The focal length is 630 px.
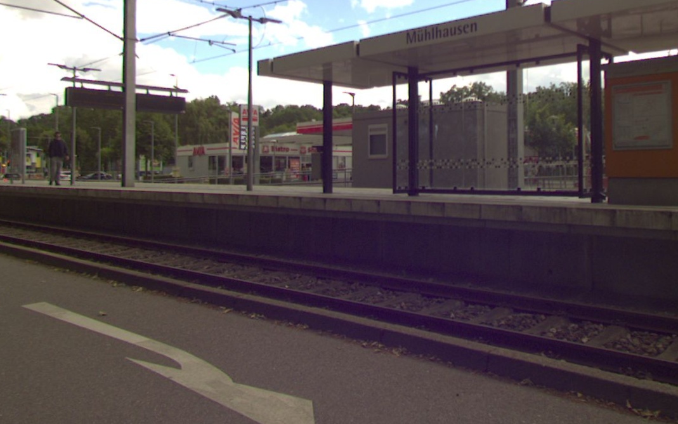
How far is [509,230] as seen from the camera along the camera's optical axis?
791 cm

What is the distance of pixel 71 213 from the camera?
1905 centimetres

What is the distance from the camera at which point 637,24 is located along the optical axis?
803 cm

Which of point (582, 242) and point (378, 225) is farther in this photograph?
point (378, 225)

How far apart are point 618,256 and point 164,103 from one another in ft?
54.2

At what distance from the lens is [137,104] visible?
20.2m

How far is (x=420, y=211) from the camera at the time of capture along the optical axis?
883 centimetres

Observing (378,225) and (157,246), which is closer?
(378,225)

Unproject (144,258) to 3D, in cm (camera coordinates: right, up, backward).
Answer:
(-366, -81, -1248)

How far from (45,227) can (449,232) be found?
14526mm

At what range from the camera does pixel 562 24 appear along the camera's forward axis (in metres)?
8.02

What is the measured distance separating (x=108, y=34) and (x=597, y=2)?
16.1 meters

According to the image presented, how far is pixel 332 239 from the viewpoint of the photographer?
11118 mm

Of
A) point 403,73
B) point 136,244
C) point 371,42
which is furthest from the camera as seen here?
point 136,244

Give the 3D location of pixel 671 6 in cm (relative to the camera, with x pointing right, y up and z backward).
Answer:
(400, 239, -714)

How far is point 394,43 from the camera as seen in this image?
9947mm

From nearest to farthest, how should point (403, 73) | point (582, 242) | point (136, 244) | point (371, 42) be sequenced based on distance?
point (582, 242)
point (371, 42)
point (403, 73)
point (136, 244)

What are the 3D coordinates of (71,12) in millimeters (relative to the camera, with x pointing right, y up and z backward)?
(-7846, 5719, -18862)

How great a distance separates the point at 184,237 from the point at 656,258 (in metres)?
10.3

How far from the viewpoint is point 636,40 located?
8990mm

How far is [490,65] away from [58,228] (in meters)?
14.0

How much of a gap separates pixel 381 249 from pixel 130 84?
12.8 meters

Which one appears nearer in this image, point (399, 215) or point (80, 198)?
point (399, 215)
